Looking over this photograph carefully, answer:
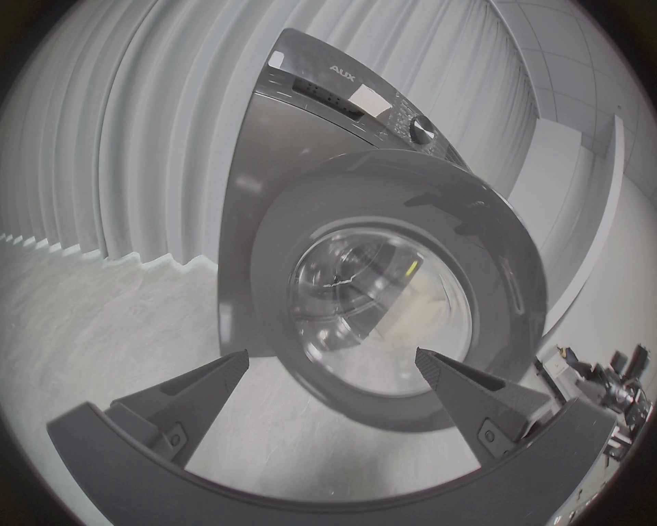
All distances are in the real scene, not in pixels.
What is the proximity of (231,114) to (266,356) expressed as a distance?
913 mm

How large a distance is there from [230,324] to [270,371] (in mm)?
263

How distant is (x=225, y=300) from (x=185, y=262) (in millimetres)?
624

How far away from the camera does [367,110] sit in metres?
0.227

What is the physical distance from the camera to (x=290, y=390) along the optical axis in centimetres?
52.1

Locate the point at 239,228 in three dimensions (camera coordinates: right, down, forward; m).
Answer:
(-0.156, -0.060, 0.292)

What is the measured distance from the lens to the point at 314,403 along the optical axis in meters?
0.508

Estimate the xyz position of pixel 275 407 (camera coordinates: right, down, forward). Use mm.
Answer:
(-164, 457, 452)

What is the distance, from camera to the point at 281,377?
0.549 m

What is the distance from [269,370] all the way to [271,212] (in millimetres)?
553

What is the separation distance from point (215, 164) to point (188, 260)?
0.492 metres

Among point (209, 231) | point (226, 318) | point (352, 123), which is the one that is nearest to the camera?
point (352, 123)

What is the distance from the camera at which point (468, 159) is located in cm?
100.5

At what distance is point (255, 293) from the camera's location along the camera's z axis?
1.139 ft

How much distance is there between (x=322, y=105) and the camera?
0.698ft

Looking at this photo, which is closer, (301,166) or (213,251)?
(301,166)

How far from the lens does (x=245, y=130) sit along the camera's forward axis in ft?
0.673

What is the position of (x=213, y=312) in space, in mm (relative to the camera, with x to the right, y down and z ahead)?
(-471, 207, 643)

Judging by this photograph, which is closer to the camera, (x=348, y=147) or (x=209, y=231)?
(x=348, y=147)

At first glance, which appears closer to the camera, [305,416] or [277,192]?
[277,192]

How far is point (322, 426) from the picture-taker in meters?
0.448

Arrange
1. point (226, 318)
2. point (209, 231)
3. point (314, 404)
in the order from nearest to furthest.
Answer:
point (226, 318)
point (314, 404)
point (209, 231)

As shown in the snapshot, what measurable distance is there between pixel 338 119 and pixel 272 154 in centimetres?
11.9
